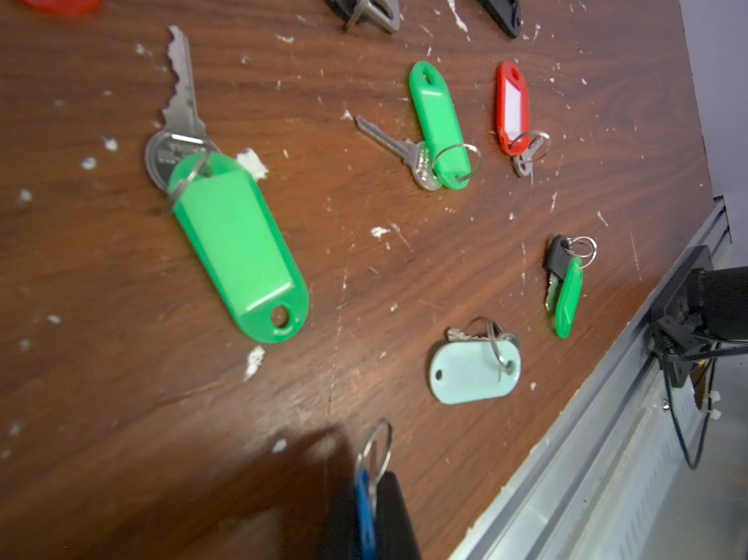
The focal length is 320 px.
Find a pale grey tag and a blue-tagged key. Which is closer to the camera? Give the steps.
Pale grey tag: at (475, 368), depth ≈ 13.3 cm
Blue-tagged key: at (364, 488), depth ≈ 8.3 cm
Comparison: 8.3 < 13.3
Closer: blue-tagged key
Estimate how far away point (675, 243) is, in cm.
32.5
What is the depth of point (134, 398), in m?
0.071
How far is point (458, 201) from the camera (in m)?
0.139
